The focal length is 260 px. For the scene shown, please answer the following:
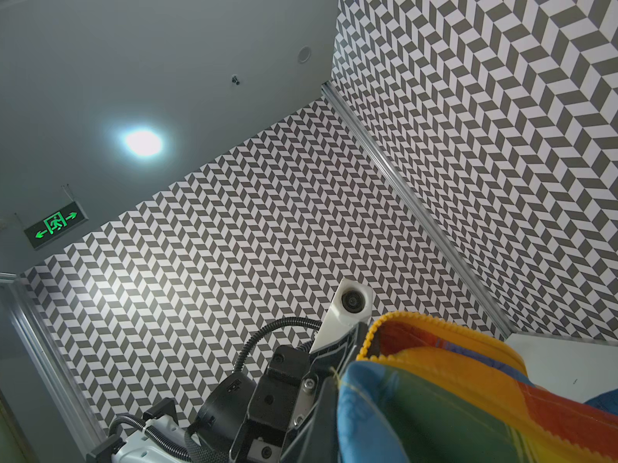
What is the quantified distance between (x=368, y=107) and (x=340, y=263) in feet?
1.54

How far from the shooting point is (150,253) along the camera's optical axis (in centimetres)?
83.0

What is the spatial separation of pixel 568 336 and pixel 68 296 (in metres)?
1.37

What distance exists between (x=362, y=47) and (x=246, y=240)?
609 mm

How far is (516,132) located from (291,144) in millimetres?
641

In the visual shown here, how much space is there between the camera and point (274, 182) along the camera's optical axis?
0.88 m

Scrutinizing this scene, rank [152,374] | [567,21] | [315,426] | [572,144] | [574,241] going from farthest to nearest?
[152,374] → [574,241] → [572,144] → [567,21] → [315,426]

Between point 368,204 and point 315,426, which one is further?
point 368,204

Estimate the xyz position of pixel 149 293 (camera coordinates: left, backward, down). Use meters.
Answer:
(0.465, -0.803, 0.176)

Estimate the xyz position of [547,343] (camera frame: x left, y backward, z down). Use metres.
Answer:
(-0.617, -0.597, 0.272)

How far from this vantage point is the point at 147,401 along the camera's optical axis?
735mm

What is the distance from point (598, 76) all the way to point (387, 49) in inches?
16.29

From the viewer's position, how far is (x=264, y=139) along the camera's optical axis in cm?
91.5

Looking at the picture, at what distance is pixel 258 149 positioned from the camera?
35.67 inches

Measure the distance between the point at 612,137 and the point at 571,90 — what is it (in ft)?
0.29

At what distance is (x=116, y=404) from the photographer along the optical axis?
73.6cm

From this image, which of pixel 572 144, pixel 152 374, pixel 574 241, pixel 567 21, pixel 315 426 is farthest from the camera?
pixel 152 374

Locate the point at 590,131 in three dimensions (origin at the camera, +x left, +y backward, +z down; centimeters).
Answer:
(-42.5, -35.4, -14.3)

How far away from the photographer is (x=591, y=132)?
1.159 feet

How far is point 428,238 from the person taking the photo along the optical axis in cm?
82.0

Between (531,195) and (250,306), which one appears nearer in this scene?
(531,195)

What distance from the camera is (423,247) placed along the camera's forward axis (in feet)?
2.67
